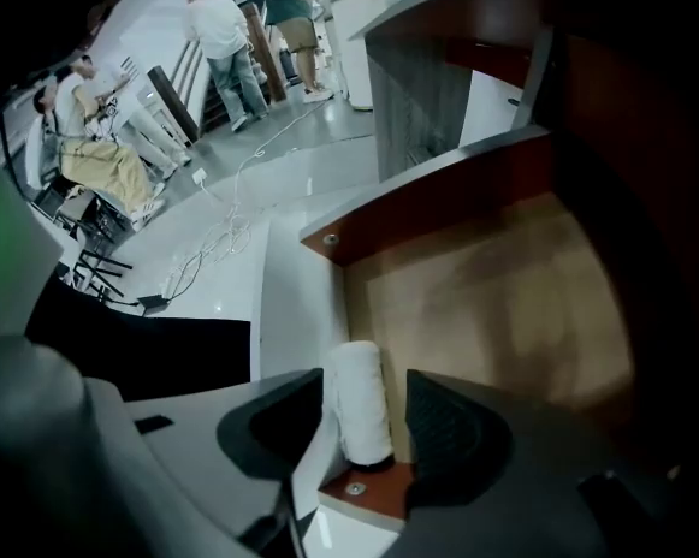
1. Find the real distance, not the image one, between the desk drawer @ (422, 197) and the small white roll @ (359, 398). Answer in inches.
5.7 in
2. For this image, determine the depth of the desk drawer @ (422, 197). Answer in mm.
105 mm
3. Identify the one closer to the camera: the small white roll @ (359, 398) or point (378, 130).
the small white roll @ (359, 398)
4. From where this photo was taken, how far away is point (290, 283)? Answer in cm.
13.5 cm
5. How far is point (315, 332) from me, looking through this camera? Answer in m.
0.143 m
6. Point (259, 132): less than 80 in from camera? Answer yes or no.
yes
